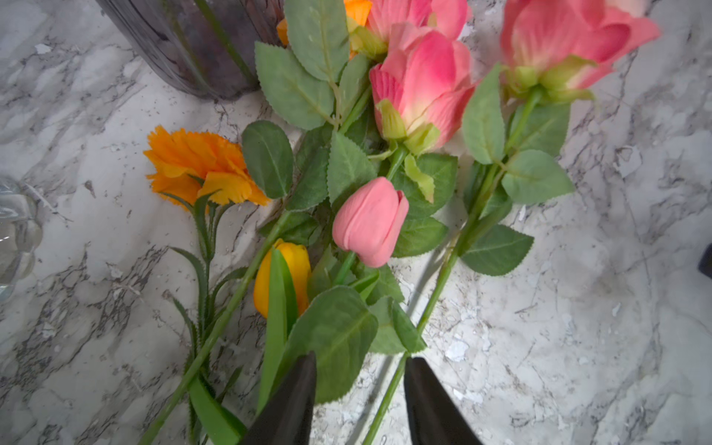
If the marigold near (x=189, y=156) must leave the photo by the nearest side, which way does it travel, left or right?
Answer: Left.
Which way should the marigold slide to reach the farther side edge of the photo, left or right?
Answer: Right.
